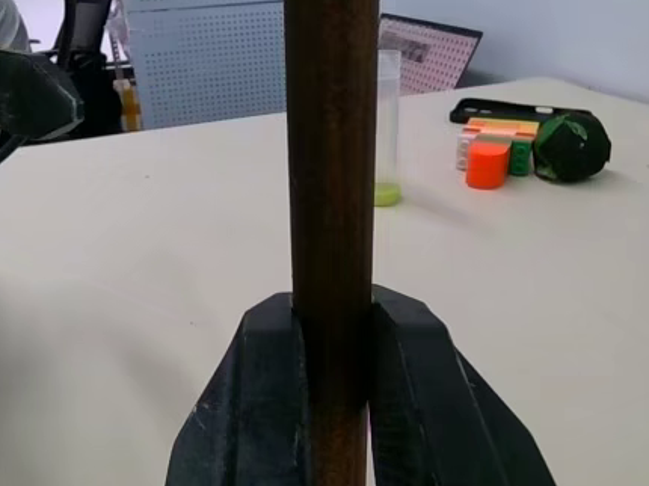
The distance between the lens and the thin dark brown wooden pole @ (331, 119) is 77 mm.
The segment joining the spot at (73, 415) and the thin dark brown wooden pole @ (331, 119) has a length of 242 mm.
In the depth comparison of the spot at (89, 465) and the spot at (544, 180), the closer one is the spot at (89, 465).
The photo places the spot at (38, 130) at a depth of 183 mm.
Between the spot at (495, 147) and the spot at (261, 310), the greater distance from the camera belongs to the spot at (495, 147).
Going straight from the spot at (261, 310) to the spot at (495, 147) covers 459 mm.
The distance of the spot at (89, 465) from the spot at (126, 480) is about 19 mm.
